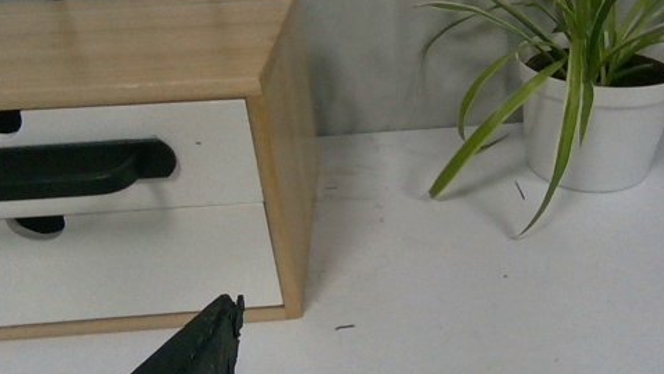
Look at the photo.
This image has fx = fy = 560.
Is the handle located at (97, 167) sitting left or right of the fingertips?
left

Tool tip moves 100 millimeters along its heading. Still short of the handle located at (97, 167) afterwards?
yes

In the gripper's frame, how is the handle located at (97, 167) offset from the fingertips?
left by 198 millimeters, down by 102 millimeters and forward by 227 millimeters

